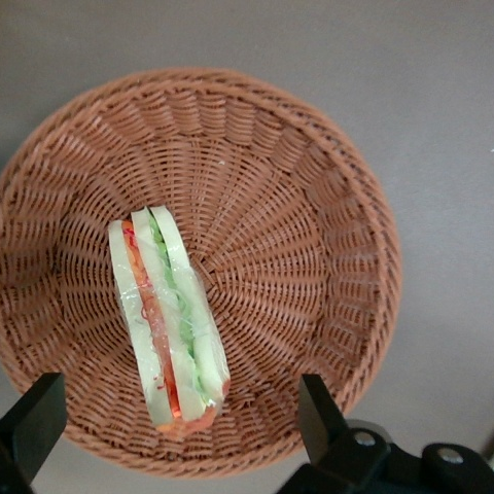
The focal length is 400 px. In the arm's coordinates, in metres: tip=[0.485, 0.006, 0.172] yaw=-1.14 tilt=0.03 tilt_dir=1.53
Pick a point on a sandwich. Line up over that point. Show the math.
Sandwich: at (170, 314)
Where the gripper would land: (197, 320)
Error right in the image ≈ -0.017 m
Error up in the image ≈ 0.003 m
Image right, in the arm's axes = (cos(yaw), sin(yaw)) = (cos(-1.14), sin(-1.14)) = (0.418, -0.909)
Image up, in the arm's axes = (-sin(yaw), cos(yaw)) = (0.909, 0.418)
Move = error right × image right + error up × image up = -0.017 × (0.418, -0.909) + 0.003 × (0.909, 0.418) = (-0.004, 0.017) m
Goal = tip + move = (0.485, 0.006) + (-0.004, 0.017) = (0.481, 0.023) m
Length of the move = √((-0.004)² + 0.017²) = 0.017 m
Lined up already (within 0.02 m)? 0.017 < 0.02, so yes
